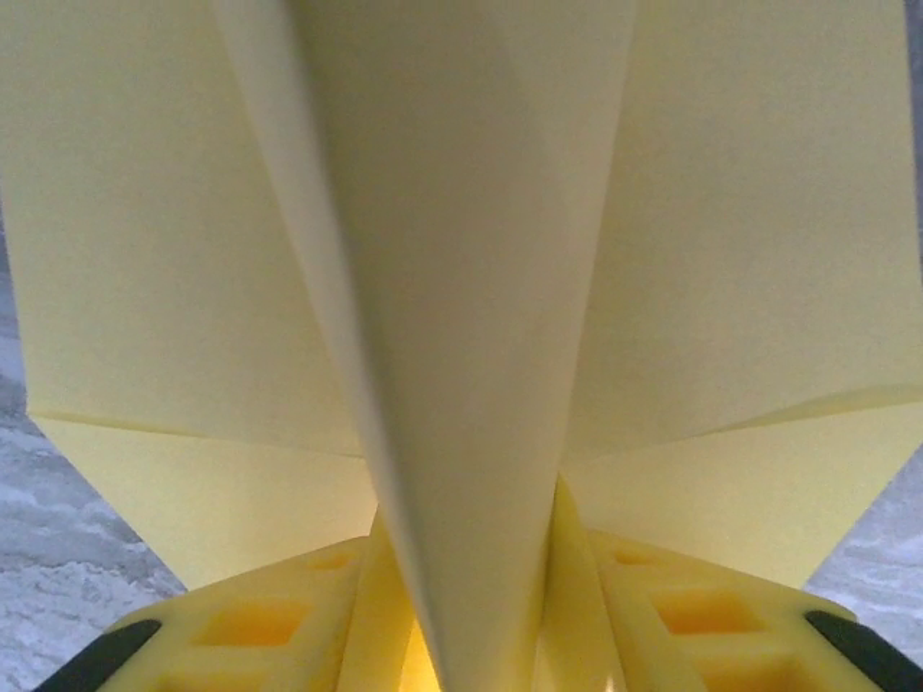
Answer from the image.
Q1. Please report the distance between the fingertips and the central keel at pixel (462, 359). Tell me briefly.
A1. 0.036 metres in a straight line.

